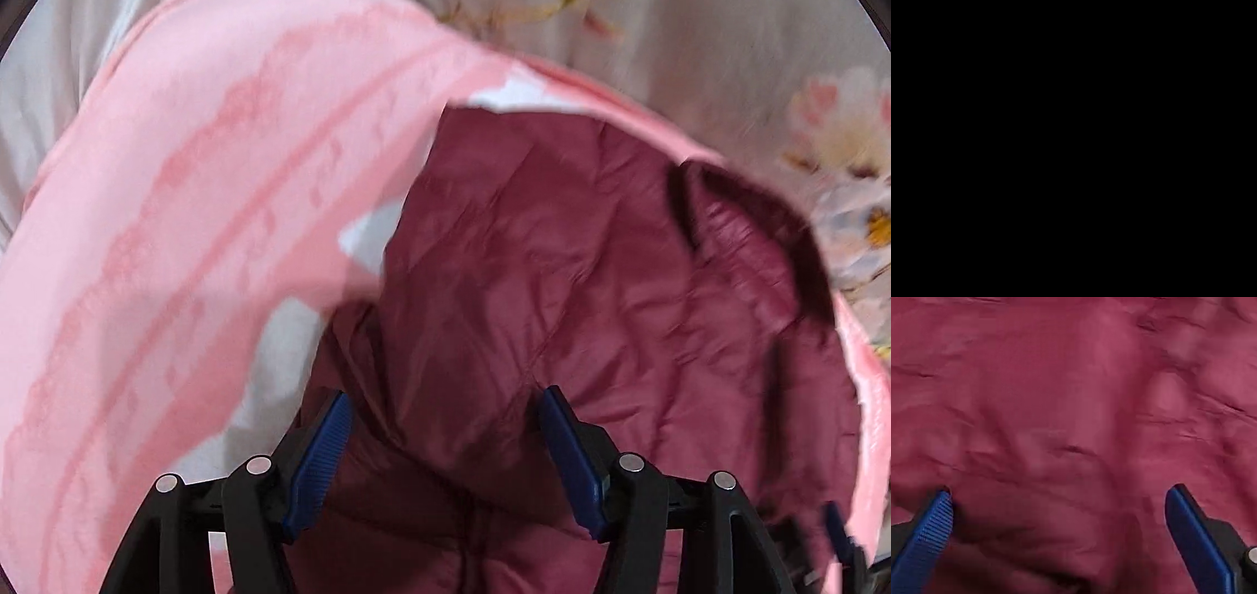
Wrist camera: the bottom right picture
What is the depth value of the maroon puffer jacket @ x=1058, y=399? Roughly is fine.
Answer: 194 mm
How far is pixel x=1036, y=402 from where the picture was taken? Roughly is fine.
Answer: 194 mm
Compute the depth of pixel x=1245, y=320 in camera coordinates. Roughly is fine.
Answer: 211 mm
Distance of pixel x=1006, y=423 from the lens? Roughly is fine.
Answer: 184 mm
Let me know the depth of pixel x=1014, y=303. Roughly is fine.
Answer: 236 mm
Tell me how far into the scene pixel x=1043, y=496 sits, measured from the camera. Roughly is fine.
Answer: 159 mm
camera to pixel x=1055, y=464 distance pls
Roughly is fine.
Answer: 170 mm
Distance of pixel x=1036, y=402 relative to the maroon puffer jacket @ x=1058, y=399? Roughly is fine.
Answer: 12 mm
